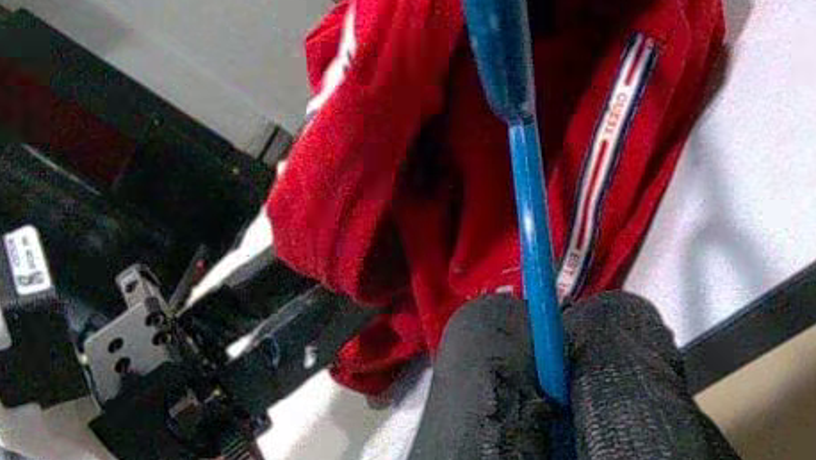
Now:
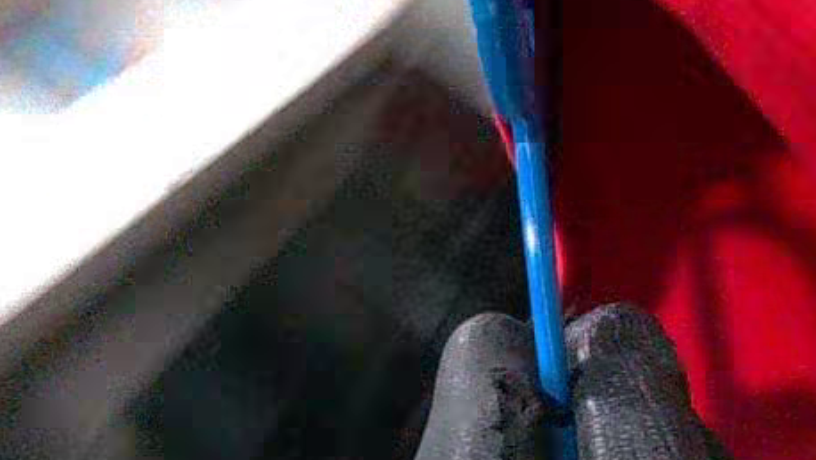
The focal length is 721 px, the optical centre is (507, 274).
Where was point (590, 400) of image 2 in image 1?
on the gripper
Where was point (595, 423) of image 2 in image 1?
on the gripper
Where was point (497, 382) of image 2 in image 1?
on the gripper
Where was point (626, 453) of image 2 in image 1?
on the gripper
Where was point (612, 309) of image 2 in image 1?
on the gripper
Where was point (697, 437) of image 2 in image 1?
on the gripper
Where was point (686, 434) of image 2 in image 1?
on the gripper
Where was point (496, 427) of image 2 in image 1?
on the gripper
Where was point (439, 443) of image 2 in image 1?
on the gripper
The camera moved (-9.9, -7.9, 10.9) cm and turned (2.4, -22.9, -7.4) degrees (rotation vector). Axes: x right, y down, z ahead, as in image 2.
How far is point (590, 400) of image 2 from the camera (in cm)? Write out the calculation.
In image 1: it moves with the camera, so can't triangulate
Depth by eye ~ 7.4 cm
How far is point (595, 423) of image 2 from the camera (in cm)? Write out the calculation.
In image 1: it moves with the camera, so can't triangulate
Depth by eye ~ 7.2 cm
